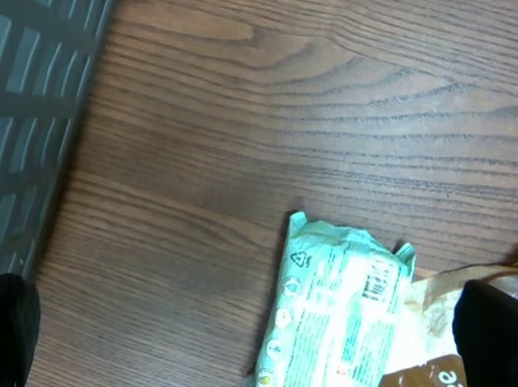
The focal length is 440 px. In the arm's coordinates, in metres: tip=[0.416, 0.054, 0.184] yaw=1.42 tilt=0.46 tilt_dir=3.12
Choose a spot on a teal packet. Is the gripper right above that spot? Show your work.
Teal packet: pixel (343, 280)
Spot straight below the gripper: (256, 198)
Offset right in the image ≈ 0.051 m
Offset up in the image ≈ -0.044 m
Image right, in the arm's axes = (cos(yaw), sin(yaw)) = (cos(1.42), sin(1.42)) = (0.150, 0.989)
Image up, in the arm's axes = (-sin(yaw), cos(yaw)) = (-0.989, 0.150)
Move = offset right * image right + offset up * image up = 0.051 * (0.150, 0.989) + (-0.044) * (-0.989, 0.150) = (0.051, 0.044) m
New position = tip + move = (0.416, 0.054) + (0.051, 0.044) = (0.467, 0.098) m
Distance to move = sqrt(0.051^2 + 0.044^2) = 0.067 m
Lined up (within 0.02 m)? 0.067 >= 0.02, so no
